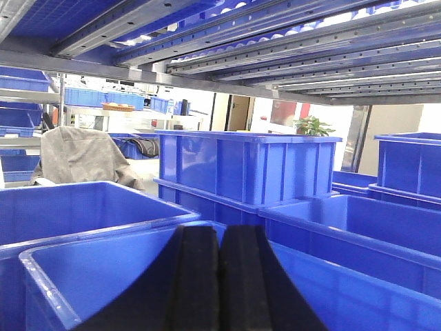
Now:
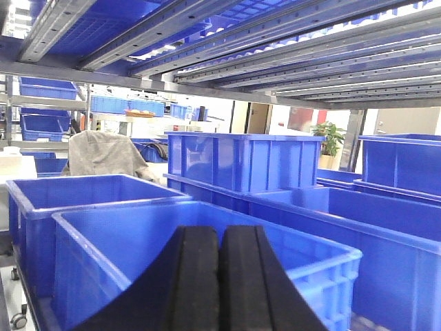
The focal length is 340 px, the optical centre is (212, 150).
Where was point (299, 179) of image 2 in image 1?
[314, 186]
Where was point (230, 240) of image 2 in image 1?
on the gripper
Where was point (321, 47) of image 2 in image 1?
[363, 30]
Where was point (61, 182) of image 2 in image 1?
[33, 193]
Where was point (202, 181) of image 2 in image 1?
[204, 189]
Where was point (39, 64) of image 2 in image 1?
[4, 49]
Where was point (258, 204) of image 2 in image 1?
[276, 221]
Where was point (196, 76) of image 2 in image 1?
[195, 66]
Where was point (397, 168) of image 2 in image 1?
[421, 172]
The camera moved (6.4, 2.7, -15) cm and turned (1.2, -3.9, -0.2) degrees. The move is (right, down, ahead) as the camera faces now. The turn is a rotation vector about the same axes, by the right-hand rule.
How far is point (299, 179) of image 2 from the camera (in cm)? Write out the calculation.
Same point in image 1: (314, 186)
Lens distortion: small
Without the rotation = (314, 186) rotated by (-1.2, 3.9, 0.2) degrees = (340, 195)
Disparity in x = 340 - 299 = 41 px
Pixels from centre = 340 - 212 = 128 px
Depth = (focal length * move right - pixels from centre * move ahead) / disparity = (340 * 6.4 - 128 * (-15)) / 41 = (2176 - (-1920)) / 41 = 4096 / 41 = 99.9 cm
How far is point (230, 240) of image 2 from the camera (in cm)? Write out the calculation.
Same point in image 1: it moves with the camera, so can't triangulate
Estimated depth: about 10.4 cm
